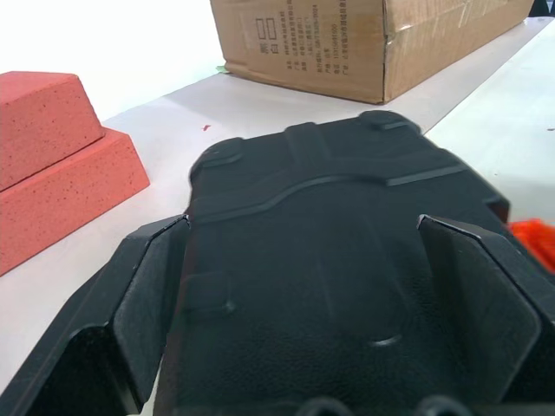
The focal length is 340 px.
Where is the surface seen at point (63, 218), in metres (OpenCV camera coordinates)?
(-0.152, 0.006, 0.242)

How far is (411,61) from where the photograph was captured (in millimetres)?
356

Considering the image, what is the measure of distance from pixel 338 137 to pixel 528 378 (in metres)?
0.14

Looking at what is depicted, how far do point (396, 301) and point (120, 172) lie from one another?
240 mm

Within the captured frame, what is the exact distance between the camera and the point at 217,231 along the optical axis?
13.5cm

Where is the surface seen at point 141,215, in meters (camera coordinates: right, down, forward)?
(-0.103, 0.004, 0.262)

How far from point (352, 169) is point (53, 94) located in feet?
0.65

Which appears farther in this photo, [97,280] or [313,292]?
[313,292]

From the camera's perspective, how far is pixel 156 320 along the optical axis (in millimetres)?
76

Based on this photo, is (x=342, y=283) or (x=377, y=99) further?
(x=377, y=99)

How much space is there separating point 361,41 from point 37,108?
285 mm

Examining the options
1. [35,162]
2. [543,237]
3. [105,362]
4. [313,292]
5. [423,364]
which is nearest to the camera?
[105,362]

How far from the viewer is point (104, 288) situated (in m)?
0.06

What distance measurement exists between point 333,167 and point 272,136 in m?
0.05

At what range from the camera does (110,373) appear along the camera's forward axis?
62mm

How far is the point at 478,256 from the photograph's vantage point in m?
0.07

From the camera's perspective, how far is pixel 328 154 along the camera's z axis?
0.17 meters

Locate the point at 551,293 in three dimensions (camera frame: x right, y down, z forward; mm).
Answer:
(50, 15, 61)

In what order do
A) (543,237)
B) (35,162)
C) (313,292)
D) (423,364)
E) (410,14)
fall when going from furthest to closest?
(410,14)
(35,162)
(543,237)
(313,292)
(423,364)

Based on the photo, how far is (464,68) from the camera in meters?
0.41

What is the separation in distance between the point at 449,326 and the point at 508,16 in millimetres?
589

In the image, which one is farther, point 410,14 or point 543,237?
point 410,14

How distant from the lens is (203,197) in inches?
6.23
